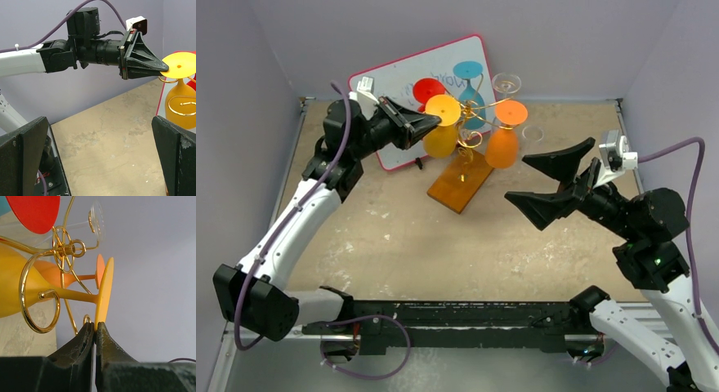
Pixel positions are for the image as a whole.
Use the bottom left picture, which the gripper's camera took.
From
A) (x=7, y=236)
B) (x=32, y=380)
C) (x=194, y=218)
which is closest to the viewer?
(x=32, y=380)

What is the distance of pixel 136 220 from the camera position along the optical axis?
0.759m

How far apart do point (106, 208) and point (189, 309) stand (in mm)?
580

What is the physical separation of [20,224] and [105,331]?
0.635 meters

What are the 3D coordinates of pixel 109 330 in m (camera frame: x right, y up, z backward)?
(0.054, -0.174, -0.824)

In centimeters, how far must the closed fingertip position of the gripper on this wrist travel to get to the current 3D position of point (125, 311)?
67.0

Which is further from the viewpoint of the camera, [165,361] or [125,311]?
[125,311]

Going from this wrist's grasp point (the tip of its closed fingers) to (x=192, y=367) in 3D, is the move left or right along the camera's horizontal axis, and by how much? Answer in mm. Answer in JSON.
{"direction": "right", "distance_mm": 19}

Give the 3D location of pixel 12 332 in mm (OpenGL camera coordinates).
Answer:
(-271, -121, -565)

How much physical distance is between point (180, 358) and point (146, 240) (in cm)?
55.5

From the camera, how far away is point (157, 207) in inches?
29.00

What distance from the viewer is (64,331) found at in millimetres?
861

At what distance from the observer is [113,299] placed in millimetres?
808

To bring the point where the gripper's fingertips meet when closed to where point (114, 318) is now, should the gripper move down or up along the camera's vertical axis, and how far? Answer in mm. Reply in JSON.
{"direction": "down", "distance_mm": 89}

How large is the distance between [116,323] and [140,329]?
111 mm

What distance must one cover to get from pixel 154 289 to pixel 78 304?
35.5 cm

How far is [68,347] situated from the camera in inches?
3.50

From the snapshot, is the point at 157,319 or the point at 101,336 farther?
the point at 157,319

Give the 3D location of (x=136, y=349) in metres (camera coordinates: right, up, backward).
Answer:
(0.182, -0.260, -0.813)

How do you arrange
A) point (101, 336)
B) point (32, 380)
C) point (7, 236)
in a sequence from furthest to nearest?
point (7, 236) > point (101, 336) > point (32, 380)

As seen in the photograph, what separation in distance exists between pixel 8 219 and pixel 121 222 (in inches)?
17.54

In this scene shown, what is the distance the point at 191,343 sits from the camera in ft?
2.511

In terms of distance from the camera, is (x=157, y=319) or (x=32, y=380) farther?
(x=157, y=319)

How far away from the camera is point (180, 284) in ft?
2.453

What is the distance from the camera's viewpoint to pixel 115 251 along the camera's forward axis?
31.01 inches

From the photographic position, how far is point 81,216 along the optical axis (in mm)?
813

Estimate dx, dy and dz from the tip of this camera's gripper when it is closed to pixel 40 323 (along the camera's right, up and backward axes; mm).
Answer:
(-229, -91, -567)
